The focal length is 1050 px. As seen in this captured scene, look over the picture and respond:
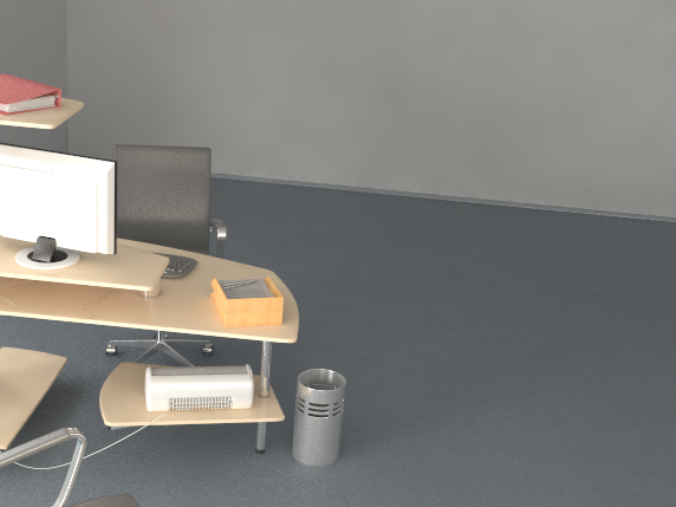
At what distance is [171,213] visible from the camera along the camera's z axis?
17.2 ft

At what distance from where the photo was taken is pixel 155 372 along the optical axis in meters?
4.27

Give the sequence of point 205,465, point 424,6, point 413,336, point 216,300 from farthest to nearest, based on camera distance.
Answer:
point 424,6 > point 413,336 > point 205,465 > point 216,300

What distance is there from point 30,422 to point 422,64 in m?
4.60

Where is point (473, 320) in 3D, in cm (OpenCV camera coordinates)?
(80, 40, 617)

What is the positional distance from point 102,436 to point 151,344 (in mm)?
782

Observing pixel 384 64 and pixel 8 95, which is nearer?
pixel 8 95

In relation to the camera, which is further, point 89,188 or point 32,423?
point 32,423

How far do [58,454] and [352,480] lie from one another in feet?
4.11

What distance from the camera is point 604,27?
7979 millimetres

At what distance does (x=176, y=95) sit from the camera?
835 centimetres

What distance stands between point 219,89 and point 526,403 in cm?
415

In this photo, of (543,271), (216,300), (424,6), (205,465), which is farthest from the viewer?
(424,6)

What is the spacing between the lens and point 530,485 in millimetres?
4510

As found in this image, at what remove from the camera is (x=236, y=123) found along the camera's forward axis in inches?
331

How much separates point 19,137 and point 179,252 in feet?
10.2

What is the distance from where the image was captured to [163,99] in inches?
329

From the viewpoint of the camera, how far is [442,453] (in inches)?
185

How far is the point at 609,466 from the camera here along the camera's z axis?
472cm

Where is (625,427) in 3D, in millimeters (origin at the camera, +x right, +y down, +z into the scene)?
(1403, 848, 5082)

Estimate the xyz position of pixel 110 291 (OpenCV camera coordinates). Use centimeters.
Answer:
(-93, 15, 427)

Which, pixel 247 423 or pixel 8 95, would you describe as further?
pixel 247 423

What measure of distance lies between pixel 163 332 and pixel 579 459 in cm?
211
